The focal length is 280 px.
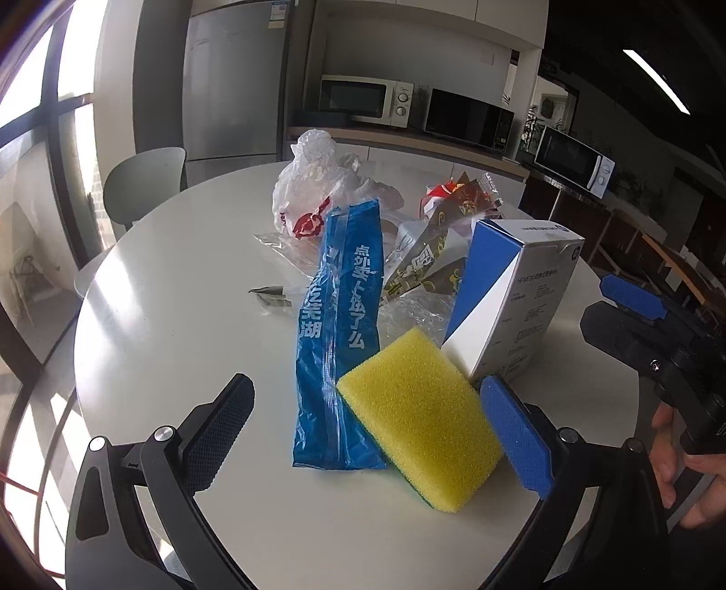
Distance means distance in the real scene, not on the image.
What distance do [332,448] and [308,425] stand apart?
1.8 cm

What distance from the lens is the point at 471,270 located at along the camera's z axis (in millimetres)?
136

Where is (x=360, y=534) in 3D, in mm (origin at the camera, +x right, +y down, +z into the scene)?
(-4, 120, 105)

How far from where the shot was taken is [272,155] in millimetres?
1060

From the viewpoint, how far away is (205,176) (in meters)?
1.075

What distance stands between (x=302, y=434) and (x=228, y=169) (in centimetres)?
130.1

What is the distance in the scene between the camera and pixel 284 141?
1.088 meters

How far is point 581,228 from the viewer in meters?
1.716

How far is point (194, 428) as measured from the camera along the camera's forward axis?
0.220 feet

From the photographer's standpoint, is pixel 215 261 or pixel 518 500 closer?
pixel 518 500

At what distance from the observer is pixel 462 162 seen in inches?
43.76

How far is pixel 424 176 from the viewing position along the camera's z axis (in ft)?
1.996

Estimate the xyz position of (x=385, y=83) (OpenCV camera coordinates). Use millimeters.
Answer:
(83, -1001, 1007)

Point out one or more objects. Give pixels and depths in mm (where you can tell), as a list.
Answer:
- round white table (182, 346): 178 mm
- pale chair (146, 182): 698 mm
- yellow sponge (422, 421): 125 mm
- small metal scrap (269, 295): 234 mm
- clear plastic bag (318, 191)
- blue plastic wrapper (338, 331): 163 mm

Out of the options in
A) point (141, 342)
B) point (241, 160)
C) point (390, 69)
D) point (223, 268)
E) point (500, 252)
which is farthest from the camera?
point (390, 69)

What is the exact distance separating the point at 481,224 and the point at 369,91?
4.306 ft

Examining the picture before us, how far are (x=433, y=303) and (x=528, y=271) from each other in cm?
12.1

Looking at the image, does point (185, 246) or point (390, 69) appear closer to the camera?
point (185, 246)
